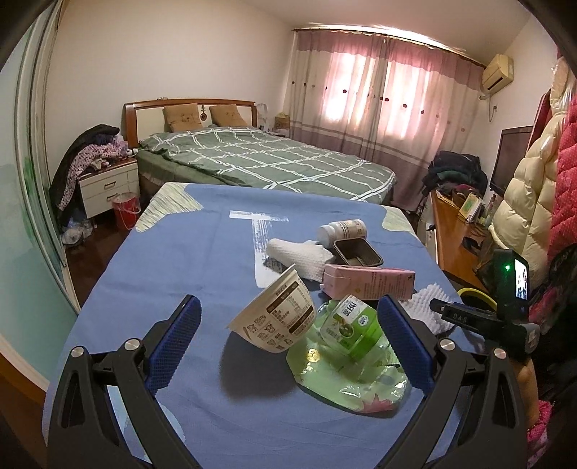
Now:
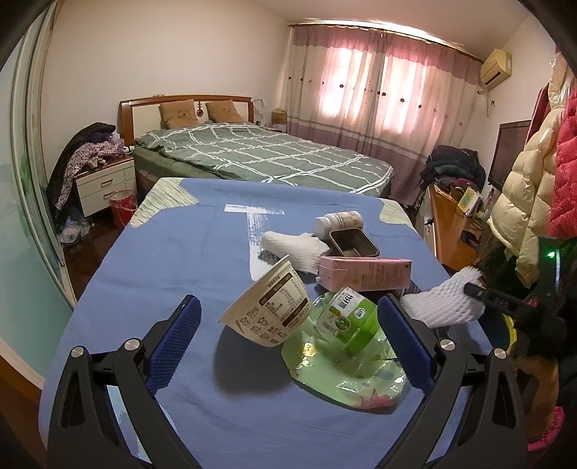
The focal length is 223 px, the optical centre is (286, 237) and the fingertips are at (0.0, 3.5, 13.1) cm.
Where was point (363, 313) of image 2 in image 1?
[366, 321]
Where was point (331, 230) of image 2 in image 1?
[335, 239]
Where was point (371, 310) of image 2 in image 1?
[374, 318]
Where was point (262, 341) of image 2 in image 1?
[268, 347]
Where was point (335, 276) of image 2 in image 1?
[338, 283]
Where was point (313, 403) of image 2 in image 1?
[316, 407]
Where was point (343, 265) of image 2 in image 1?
[346, 273]
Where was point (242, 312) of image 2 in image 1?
[250, 319]
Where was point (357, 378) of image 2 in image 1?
[359, 383]
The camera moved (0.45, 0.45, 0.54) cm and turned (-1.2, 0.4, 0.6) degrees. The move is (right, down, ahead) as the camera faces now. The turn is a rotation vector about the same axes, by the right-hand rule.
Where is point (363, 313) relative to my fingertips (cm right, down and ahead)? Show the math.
Match in image 1: (366, 321)
Lens distortion: too large to triangulate
Depth ≈ 20.0 cm
Right of the camera ≈ 7.5 cm
Down from the camera ≈ 7.4 cm
From the fingertips = (right, down, depth) − fingertips = (7.5, 7.4, 20.0) − (0.0, 3.5, 13.1) = (7.5, 3.9, 6.9) cm
Between the fingers? no
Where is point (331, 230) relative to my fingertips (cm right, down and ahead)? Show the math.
Match in image 1: (335, 239)
Lens distortion: small
Corrected for the turn = (335, 239) rotated by (1.2, -0.4, -0.6) degrees = (333, 234)
Parallax in y = 234 − 230 = 4 px, too small to triangulate
Depth ≈ 36.1 cm
Right of the camera = (x − centre x) × depth ÷ focal length = (331 − 286) × 36.1 ÷ 223 = 7.3 cm
Down from the camera = (y − centre y) × depth ÷ focal length = (230 − 237) × 36.1 ÷ 223 = -1.1 cm
From the fingertips = (right, down, depth) − fingertips = (7.3, -1.1, 36.1) − (0.0, 3.5, 13.1) = (7.3, -4.6, 23.0) cm
Between the fingers? no
